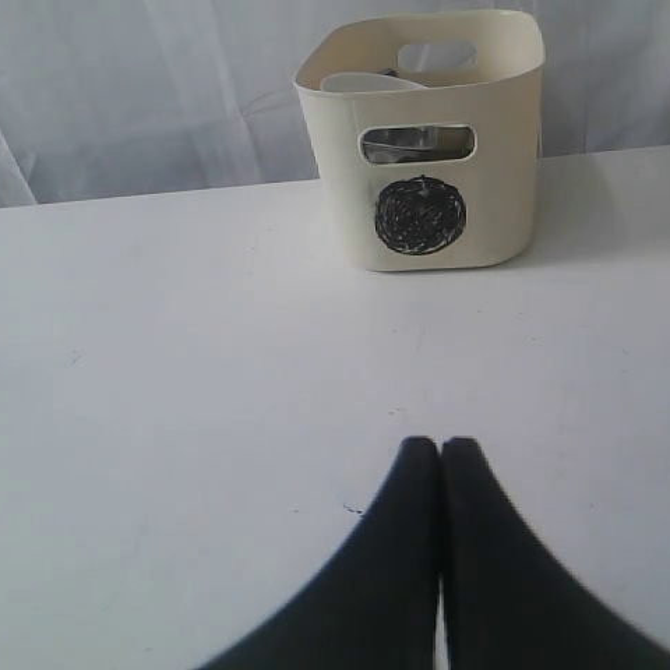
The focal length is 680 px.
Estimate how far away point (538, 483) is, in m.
0.338
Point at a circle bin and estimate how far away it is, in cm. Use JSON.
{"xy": [452, 205], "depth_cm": 48.7}
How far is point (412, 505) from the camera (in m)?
0.091
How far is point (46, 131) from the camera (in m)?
0.758
